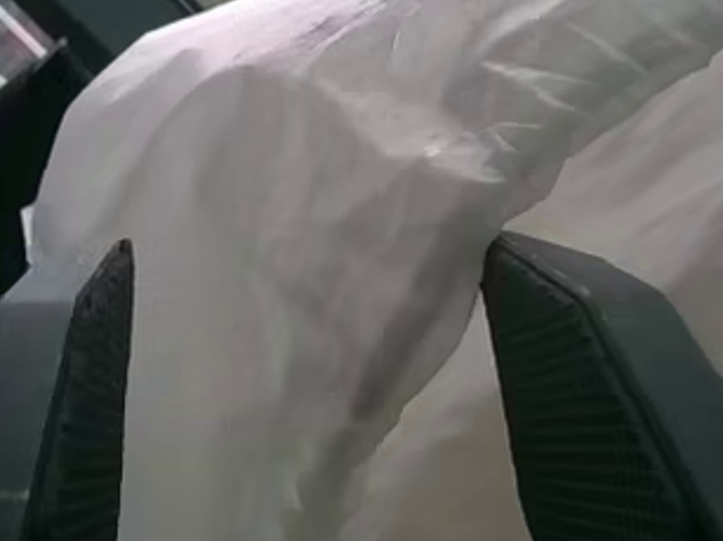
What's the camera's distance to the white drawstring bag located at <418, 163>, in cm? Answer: I'd estimate 9.4 cm.
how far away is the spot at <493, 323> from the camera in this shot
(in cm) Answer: Around 10.1 cm.
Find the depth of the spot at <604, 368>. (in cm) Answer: Roughly 7.6 cm.
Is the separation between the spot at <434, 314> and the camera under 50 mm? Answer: Nope.
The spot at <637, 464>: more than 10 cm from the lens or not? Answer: Nope.
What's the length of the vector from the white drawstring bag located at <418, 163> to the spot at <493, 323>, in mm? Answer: ~19 mm
